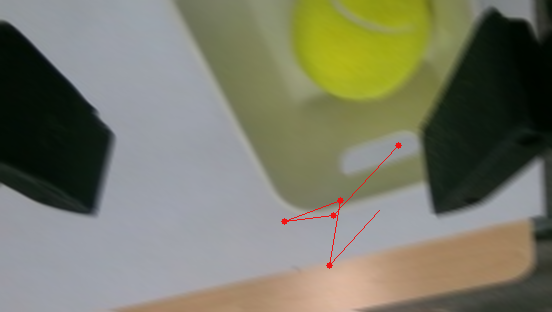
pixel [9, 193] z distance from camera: 31 cm.
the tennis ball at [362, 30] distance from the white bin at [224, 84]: 6 cm.
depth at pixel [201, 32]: 14 cm.
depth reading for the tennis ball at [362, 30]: 16 cm.
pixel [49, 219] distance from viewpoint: 32 cm.
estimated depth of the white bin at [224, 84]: 15 cm.
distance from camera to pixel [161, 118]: 26 cm.
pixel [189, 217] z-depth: 31 cm.
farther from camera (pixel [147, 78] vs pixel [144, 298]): Pixel [144, 298].
